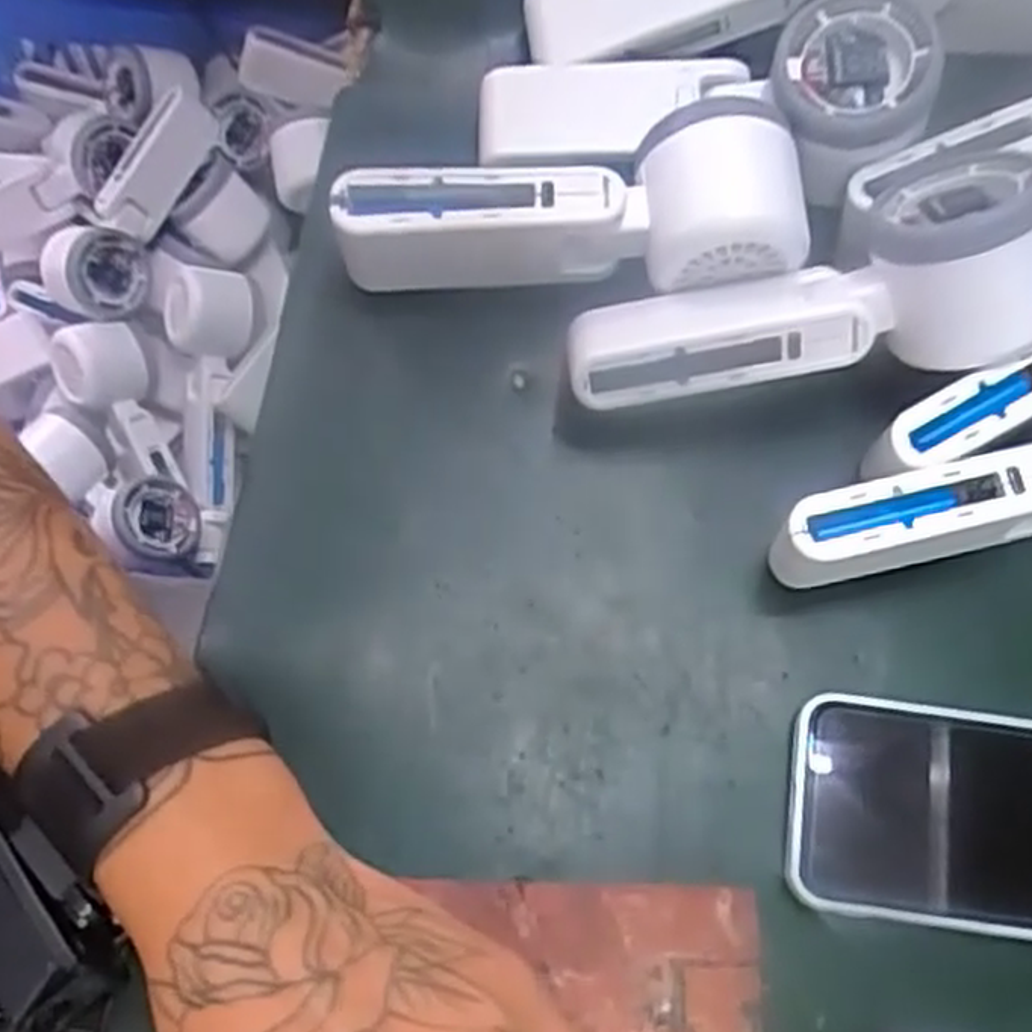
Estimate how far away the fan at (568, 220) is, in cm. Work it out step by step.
Endpoints: (344, 263), (801, 173)
Real size: about 16.9 cm
Apparent size = sqrt((801 - 344)^2 + (263 - 173)^2) = 466 px
Focal length: about 1080 px
Distance from the camera = focal length * real size / apparent size = 1080 * 16.9 / 466 = 39.2 cm
